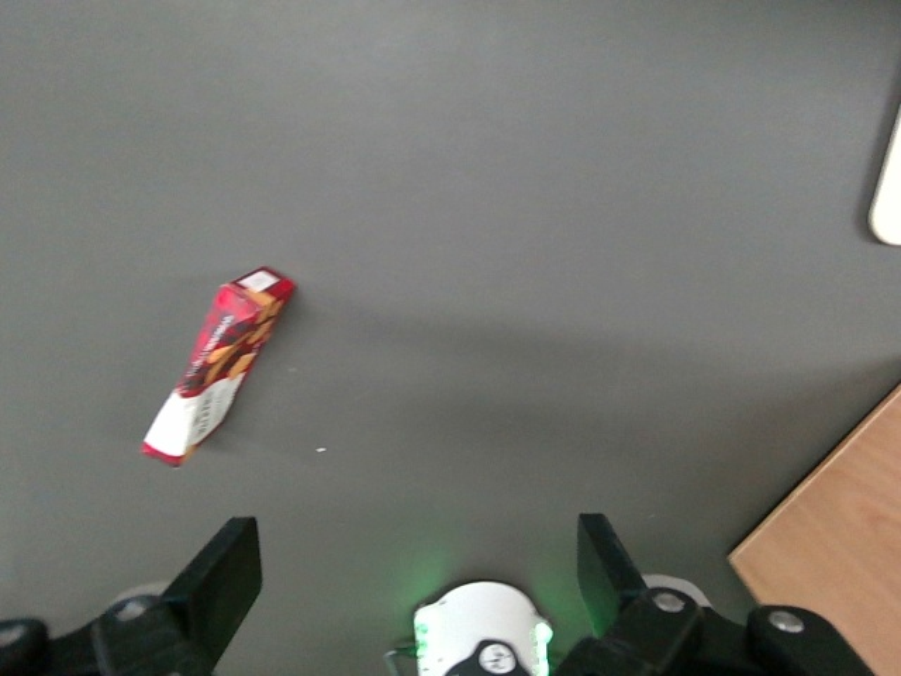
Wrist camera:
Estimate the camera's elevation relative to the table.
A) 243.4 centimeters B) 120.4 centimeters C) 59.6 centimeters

C

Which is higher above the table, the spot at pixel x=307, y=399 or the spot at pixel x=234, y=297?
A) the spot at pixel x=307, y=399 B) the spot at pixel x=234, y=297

B

